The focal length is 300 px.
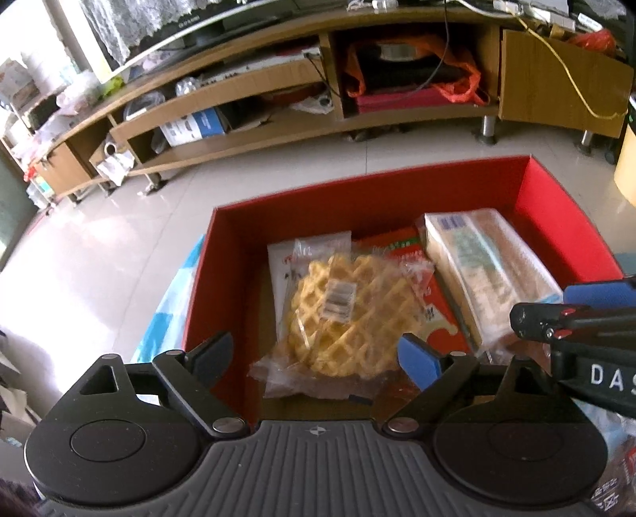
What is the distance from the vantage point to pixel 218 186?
33.31 inches

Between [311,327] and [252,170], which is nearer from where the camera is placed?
[311,327]

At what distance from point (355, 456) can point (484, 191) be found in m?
0.243

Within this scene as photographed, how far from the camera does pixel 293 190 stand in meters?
0.224

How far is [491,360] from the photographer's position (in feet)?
0.470

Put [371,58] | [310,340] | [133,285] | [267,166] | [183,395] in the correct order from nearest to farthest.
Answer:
[183,395]
[310,340]
[371,58]
[133,285]
[267,166]

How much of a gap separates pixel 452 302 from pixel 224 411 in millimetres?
173

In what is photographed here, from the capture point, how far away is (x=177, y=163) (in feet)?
2.608

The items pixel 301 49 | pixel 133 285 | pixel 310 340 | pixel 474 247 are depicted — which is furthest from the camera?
pixel 133 285

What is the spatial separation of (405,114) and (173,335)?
67.6 cm

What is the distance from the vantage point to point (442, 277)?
205 millimetres

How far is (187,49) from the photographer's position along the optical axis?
0.738 meters

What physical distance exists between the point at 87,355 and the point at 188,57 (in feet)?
2.910

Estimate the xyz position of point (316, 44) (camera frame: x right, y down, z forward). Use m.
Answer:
(-0.003, -0.499, 0.523)

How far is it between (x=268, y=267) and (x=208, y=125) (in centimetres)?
72.1

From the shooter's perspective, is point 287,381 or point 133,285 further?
point 133,285

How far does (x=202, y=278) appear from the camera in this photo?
0.185 m

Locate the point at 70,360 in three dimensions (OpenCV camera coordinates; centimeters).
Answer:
(-73.0, 27.0, 62.4)

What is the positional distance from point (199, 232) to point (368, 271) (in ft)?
2.214

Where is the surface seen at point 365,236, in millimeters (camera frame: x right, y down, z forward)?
(41, -28, 252)

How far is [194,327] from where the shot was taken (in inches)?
6.47

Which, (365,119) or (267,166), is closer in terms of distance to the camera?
(365,119)

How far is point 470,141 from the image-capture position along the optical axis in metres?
0.711
